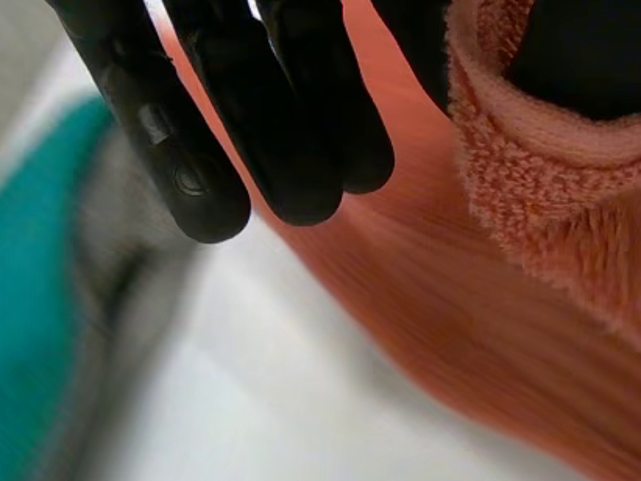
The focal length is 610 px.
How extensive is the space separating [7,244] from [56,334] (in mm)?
43

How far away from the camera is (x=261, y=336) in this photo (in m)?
0.241

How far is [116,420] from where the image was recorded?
0.279m

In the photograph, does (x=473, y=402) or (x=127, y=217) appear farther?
(x=127, y=217)

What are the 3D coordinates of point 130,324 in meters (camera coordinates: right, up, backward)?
(-0.082, -0.036, -0.275)

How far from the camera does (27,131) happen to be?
61.3cm

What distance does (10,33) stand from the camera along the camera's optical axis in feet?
2.033

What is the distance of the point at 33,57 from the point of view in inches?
25.06

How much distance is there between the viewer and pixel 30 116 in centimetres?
62.8

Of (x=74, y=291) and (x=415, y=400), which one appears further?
(x=74, y=291)

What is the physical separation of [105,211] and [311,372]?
0.114m

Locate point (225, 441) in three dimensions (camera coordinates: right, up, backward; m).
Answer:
(-0.035, -0.074, -0.231)

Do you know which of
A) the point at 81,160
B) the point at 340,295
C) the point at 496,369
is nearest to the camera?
the point at 496,369

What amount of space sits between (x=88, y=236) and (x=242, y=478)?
4.57 inches

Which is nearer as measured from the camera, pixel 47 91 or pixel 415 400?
pixel 415 400

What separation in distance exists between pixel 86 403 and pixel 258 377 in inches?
3.13

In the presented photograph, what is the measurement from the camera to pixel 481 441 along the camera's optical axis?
0.545 feet

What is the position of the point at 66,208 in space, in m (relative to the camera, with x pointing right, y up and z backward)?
(-0.101, 0.013, -0.253)

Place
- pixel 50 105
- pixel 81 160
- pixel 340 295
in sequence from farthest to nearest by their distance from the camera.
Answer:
pixel 50 105 → pixel 81 160 → pixel 340 295

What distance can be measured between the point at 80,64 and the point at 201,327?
41.2 centimetres

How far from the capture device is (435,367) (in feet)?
0.602

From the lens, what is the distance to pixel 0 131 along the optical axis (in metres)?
0.639

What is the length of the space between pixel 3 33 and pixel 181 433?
526 millimetres
